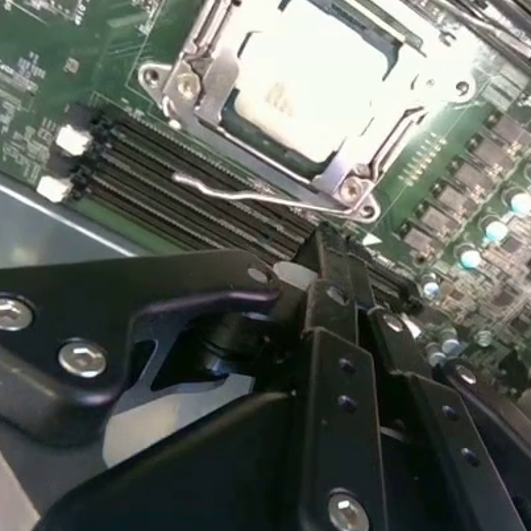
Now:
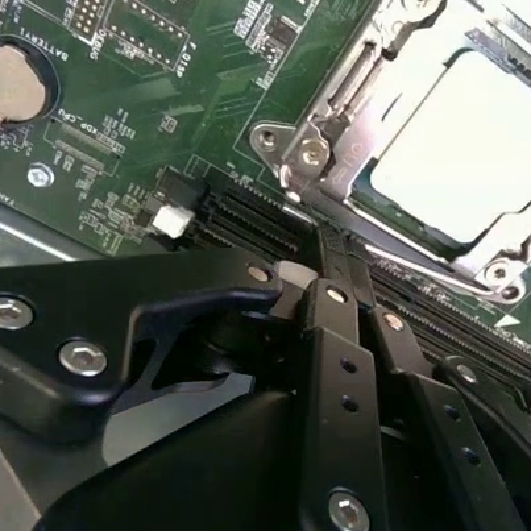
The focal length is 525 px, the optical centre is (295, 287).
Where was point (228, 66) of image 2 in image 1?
[116, 15]
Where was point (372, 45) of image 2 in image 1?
out of view
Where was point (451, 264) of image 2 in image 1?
[312, 184]
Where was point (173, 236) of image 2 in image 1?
[74, 154]
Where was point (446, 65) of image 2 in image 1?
[280, 9]
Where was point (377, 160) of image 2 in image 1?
[238, 90]
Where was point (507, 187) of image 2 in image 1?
[345, 113]
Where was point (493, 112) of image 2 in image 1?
[323, 48]
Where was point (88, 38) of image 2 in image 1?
out of view
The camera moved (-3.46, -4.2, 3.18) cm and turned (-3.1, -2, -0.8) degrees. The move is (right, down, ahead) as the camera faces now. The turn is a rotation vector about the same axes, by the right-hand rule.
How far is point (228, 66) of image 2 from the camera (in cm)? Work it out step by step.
Match in image 1: (116, 15)
Lens distortion: small
Without the rotation = (116, 15) rotated by (3.1, 2, 0.8) degrees = (135, -21)
Parallax in x = 135 - 228 = -93 px
Pixels from centre = 135 - 295 = -160 px
Depth = (focal length * move right - pixels from centre * move ahead) / parallax = (525 * (-3.46) - (-160) * 3.18) / (-93) = (-1816.5 - (-508.8)) / (-93) = -1307.7 / (-93) = 14.1 cm
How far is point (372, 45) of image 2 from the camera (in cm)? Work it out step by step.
Match in image 1: out of view, so can't triangulate
Depth ~ 12.8 cm
